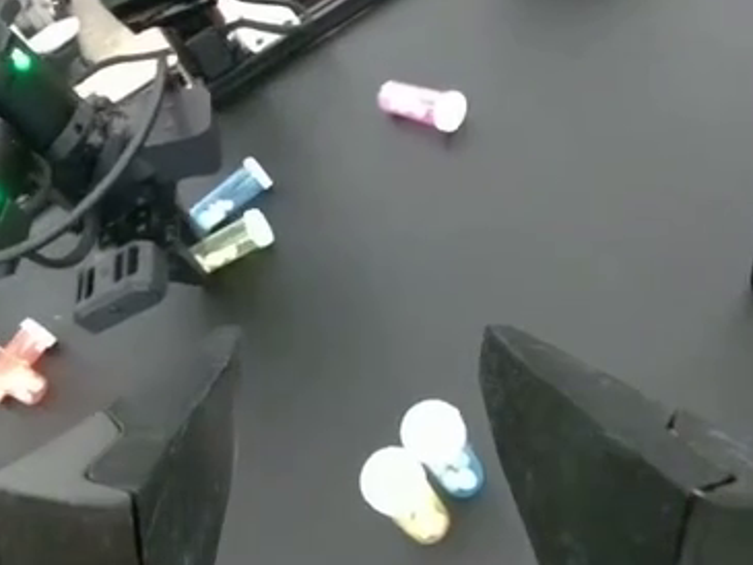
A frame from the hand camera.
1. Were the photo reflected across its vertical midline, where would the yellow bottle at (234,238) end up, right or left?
right
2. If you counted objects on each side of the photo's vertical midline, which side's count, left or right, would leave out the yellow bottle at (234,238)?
right
